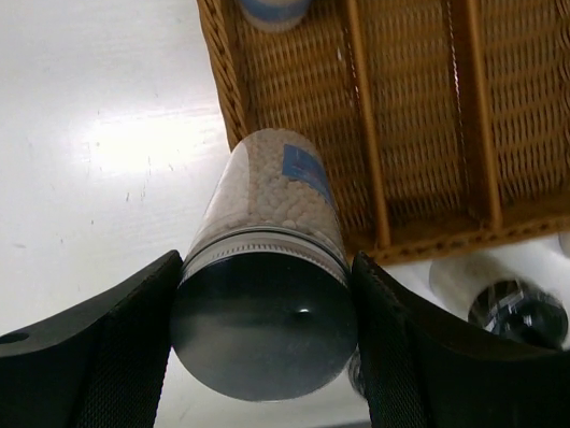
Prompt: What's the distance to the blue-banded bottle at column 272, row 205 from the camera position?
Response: 0.14 m

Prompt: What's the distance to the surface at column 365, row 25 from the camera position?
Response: 0.34 m

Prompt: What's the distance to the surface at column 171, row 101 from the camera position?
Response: 0.37 m

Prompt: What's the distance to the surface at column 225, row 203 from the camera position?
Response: 0.16 m

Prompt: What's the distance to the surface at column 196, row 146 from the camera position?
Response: 0.37 m

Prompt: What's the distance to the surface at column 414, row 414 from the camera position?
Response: 0.08 m

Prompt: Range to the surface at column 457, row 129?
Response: 0.36 m

